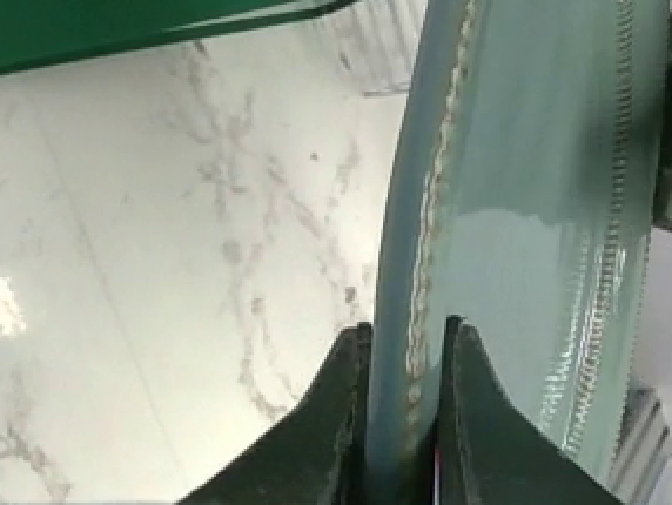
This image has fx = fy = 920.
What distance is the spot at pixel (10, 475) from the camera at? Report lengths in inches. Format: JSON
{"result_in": 13.8}
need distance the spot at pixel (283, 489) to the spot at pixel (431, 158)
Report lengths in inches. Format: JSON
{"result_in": 1.6}
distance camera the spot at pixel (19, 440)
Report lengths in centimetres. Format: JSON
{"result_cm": 35.6}
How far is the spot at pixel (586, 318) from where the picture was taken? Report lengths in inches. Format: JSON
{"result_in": 9.9}
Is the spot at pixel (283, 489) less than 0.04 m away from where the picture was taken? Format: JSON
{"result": false}
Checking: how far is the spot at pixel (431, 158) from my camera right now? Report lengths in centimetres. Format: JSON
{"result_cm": 10.4}
